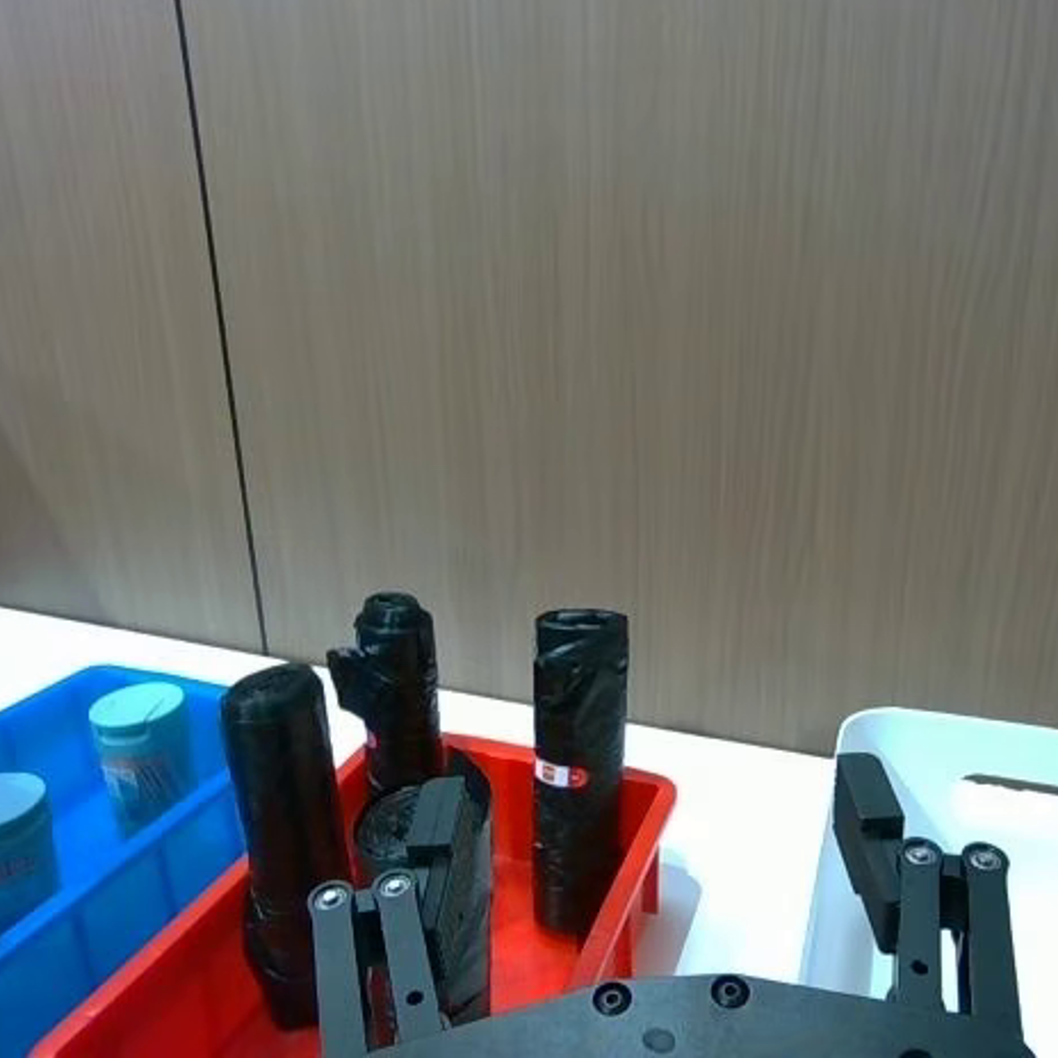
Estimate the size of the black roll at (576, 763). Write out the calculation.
Real span ≈ 16.2 cm
Edge pixels: (570, 930), (583, 609)
Span in pixels = √((583 − 570)² + (930 − 609)²) = 321 px
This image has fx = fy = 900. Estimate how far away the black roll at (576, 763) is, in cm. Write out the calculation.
Distance from the camera = focal length × real span / span in pixels = 900 × 16.2 / 321 = 45.4 cm
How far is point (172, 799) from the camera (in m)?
0.513
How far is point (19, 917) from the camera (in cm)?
41.6
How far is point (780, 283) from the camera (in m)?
0.532
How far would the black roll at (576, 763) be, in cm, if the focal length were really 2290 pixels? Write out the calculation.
Distance from the camera = focal length × real span / span in pixels = 2290 × 16.2 / 321 = 115.6 cm
